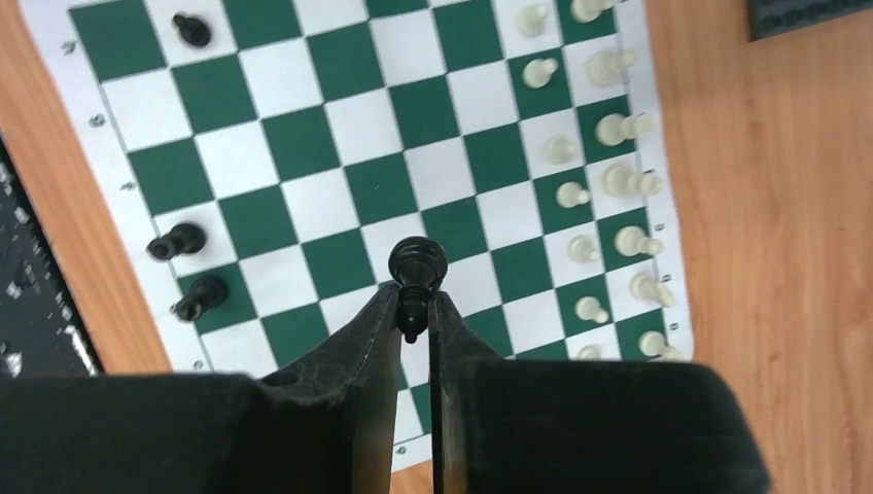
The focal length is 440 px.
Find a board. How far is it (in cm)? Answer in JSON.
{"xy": [328, 136], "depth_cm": 25.5}
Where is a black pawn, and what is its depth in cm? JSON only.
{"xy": [204, 297], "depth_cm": 23.7}
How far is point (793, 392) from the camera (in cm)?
34.3
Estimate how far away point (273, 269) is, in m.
0.263
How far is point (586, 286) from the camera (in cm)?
29.8
